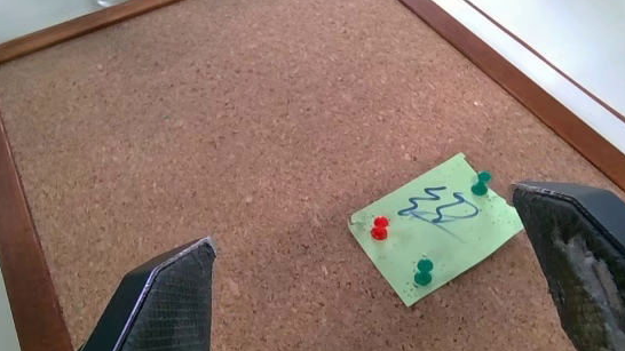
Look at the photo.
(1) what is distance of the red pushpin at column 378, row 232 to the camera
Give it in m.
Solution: 0.211 metres.
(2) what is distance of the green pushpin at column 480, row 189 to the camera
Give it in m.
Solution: 0.224 metres.
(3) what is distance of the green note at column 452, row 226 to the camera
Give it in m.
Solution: 0.215 metres.
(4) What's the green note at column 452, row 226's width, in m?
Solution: 0.051 metres.
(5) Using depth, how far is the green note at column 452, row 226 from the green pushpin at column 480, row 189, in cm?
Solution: 2.6 centimetres.
